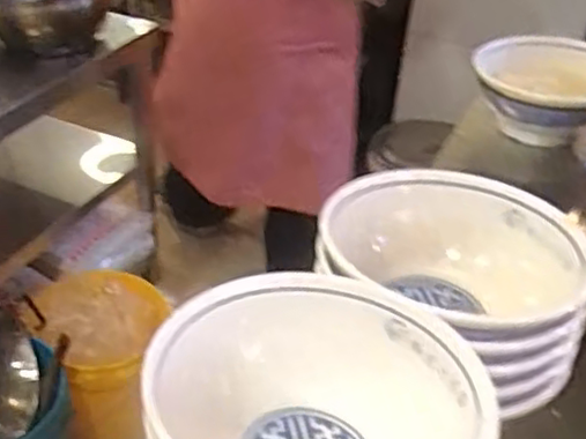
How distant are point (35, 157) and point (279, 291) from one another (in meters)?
1.277

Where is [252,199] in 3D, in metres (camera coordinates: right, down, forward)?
(-0.117, -0.054, 2.039)

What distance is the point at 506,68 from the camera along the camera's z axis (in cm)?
115.9

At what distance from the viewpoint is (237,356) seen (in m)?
0.511

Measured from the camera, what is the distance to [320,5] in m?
1.588

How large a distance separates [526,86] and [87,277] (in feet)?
3.312

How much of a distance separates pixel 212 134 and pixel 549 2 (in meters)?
0.913

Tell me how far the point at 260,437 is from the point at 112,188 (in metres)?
1.289

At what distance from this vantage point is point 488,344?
55.2 cm

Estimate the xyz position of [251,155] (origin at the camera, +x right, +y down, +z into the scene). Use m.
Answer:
(-0.114, -0.165, 1.942)

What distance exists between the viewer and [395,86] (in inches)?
93.28

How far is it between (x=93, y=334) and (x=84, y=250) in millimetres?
284

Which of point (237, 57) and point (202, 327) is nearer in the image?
point (202, 327)

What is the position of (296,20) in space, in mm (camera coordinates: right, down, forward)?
(0, -425, 1622)

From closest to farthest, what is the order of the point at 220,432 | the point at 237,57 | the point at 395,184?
the point at 220,432, the point at 395,184, the point at 237,57

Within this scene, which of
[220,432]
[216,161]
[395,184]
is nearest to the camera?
[220,432]

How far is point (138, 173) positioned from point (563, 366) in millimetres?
1277

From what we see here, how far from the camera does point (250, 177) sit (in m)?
1.997

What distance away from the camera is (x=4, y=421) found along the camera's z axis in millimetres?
1231

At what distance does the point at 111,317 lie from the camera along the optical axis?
61.55 inches

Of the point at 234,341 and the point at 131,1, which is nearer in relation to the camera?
the point at 234,341

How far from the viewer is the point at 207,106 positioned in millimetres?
1902

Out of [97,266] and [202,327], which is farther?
[97,266]
